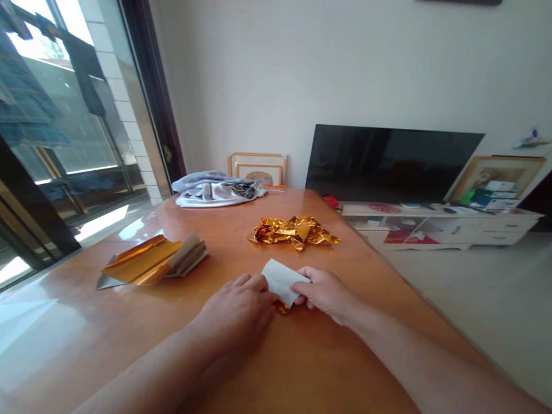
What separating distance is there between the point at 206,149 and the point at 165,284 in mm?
1526

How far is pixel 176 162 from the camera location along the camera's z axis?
1332 mm

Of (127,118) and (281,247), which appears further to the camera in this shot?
(127,118)

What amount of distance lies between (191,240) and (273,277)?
8.30 inches

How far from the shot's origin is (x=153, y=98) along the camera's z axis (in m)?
1.08

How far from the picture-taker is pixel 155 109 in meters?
1.11

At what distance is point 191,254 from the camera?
1.338 feet

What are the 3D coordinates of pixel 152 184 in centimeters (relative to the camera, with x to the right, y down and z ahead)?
(-96.2, -23.0, 144.7)

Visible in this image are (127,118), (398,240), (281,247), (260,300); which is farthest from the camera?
(398,240)

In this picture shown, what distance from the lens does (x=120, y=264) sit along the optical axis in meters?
0.38

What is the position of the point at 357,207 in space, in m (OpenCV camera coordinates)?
(0.700, 0.010, 1.576)

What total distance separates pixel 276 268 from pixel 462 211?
6.801ft

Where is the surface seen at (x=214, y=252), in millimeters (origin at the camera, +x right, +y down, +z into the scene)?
(-164, 164, 489)

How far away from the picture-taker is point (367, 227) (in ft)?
5.20

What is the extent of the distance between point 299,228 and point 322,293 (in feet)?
0.91

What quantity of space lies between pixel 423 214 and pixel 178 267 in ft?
5.86

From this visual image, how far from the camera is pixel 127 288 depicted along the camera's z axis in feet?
1.22

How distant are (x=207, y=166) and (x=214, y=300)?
1617mm

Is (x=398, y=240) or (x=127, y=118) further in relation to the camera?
(x=398, y=240)

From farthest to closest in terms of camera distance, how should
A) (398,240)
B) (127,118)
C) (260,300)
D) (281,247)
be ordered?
(398,240) → (127,118) → (281,247) → (260,300)

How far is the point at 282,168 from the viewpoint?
1.60 m

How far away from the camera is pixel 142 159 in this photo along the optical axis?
1.36 meters
